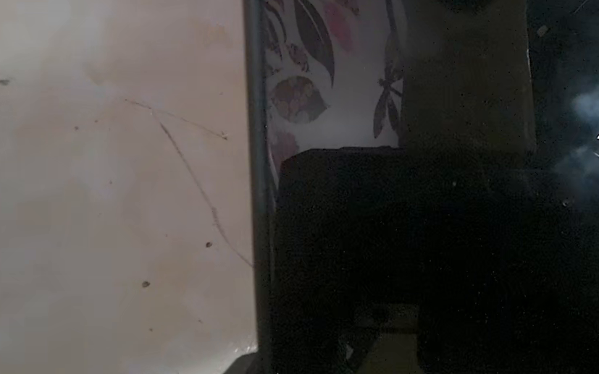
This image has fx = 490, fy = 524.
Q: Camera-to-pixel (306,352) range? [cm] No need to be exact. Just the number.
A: 9
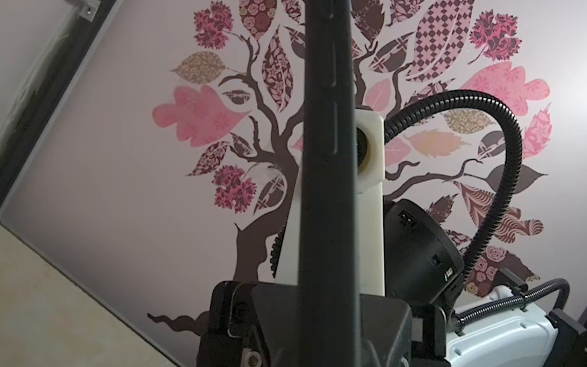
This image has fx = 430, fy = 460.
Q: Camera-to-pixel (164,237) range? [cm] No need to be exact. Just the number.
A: 84
